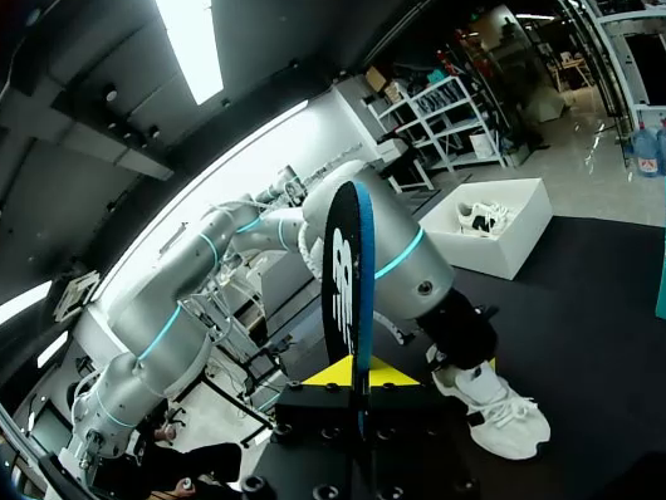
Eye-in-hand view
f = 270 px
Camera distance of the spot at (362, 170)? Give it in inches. 11.3 inches
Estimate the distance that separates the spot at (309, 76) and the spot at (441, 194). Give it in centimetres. 438.6 centimetres
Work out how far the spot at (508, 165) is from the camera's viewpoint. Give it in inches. 111.1 inches
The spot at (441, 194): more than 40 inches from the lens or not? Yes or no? Yes
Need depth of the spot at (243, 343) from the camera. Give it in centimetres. 199.5 centimetres
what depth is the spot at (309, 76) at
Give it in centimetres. 437.7 centimetres
